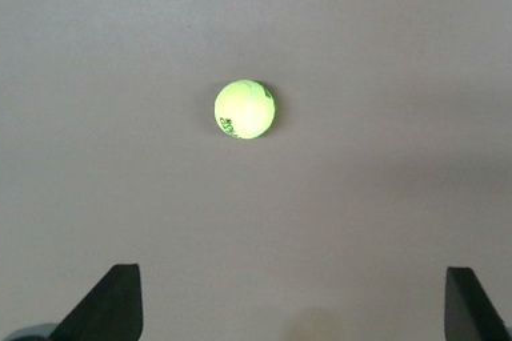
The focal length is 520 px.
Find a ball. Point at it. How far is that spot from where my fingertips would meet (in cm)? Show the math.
Where the fingertips would meet: pixel (293, 296), depth ≈ 16.4 cm
Ball: pixel (243, 103), depth ≈ 58.0 cm
Ahead = object depth − fingertip depth = 58.0 − 16.4 = 41.6 cm
Right of the fingertips ≈ -8.2 cm
Down from the fingertips ≈ -6.0 cm
Distance = √(ahead² + right² + down²) = √(41.6² + (-8.2)² + (-6.0)²) = 42.8 cm
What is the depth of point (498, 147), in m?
0.64
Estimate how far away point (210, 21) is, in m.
0.62
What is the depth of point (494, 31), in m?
0.62
